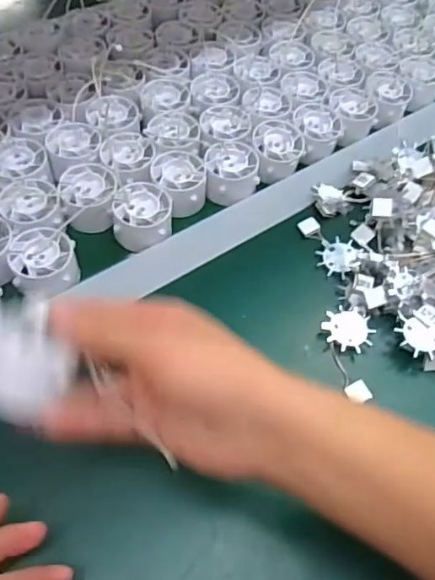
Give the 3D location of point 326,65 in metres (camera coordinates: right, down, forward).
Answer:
(0.116, -0.239, 0.575)

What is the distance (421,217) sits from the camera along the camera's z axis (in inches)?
18.07

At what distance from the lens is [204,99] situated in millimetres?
535

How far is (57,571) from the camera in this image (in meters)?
0.295

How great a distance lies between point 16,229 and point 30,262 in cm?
3.8

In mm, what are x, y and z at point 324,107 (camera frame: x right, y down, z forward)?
(106, -181, 536)

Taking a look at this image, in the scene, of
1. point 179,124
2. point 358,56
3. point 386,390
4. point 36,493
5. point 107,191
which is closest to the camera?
point 36,493

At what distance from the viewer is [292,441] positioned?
27.7 centimetres

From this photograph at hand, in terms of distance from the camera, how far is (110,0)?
0.617 meters

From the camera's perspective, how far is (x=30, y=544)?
300 mm

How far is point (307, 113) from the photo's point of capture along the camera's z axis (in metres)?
0.529

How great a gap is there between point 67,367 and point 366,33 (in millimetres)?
525

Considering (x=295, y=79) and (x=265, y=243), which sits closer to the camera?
(x=265, y=243)

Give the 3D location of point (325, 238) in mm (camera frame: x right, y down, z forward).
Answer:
(95, -45, 469)

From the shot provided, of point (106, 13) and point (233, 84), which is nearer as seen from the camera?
point (233, 84)

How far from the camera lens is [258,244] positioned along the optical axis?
1.532 ft

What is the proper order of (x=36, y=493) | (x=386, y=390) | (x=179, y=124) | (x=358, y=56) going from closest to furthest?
(x=36, y=493), (x=386, y=390), (x=179, y=124), (x=358, y=56)

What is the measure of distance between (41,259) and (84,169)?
10.0 cm

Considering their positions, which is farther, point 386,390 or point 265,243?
point 265,243

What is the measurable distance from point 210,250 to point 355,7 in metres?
0.388

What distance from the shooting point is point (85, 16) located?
1.967ft

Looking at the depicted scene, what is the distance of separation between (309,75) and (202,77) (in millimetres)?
113

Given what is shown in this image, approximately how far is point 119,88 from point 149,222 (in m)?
0.170
